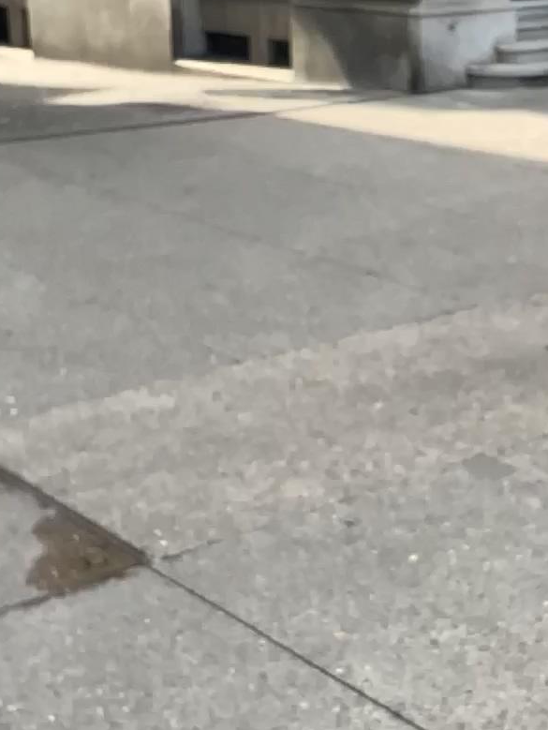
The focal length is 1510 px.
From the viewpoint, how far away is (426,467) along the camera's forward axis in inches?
163

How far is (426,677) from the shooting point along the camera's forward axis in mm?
3026

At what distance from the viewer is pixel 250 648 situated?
318 cm

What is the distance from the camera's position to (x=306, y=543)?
3.70 meters

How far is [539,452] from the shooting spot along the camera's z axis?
166 inches

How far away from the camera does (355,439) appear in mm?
4366
